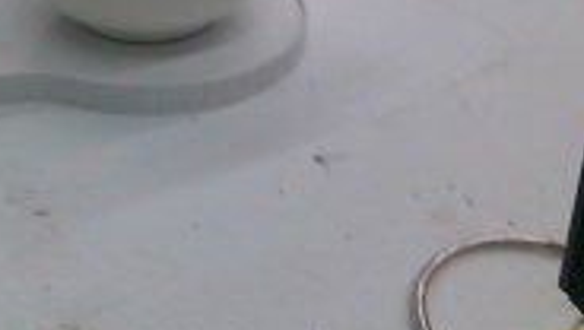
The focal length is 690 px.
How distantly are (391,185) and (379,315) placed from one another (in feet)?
0.220

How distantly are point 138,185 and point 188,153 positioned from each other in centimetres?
2.9

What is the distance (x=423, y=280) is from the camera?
0.246 meters

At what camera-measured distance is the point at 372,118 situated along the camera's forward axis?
321 millimetres

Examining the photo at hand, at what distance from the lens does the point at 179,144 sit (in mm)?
287

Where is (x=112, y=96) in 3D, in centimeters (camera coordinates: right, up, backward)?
(-7.9, 3.0, -29.5)

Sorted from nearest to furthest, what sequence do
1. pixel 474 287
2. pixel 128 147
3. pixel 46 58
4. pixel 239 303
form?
1. pixel 239 303
2. pixel 474 287
3. pixel 128 147
4. pixel 46 58

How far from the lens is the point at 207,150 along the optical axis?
0.287 m

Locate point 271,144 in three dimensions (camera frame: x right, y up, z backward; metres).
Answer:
(-0.010, 0.009, -0.295)

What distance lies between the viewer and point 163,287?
0.227 m

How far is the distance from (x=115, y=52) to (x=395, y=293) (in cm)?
16.7

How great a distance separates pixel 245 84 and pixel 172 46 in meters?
0.041

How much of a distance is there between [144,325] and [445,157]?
0.152 metres

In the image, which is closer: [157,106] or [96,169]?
[96,169]

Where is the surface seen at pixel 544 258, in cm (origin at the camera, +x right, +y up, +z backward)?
(8.7, -3.2, -26.6)

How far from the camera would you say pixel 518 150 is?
1.039 feet

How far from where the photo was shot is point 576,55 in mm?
392

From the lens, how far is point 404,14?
40.8 centimetres

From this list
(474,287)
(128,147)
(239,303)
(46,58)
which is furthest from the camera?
(46,58)

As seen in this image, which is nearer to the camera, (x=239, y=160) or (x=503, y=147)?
(x=239, y=160)

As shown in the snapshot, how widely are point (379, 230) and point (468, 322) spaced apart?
1.78 inches

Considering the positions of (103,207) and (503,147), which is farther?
(503,147)

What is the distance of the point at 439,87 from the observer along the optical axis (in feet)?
1.147
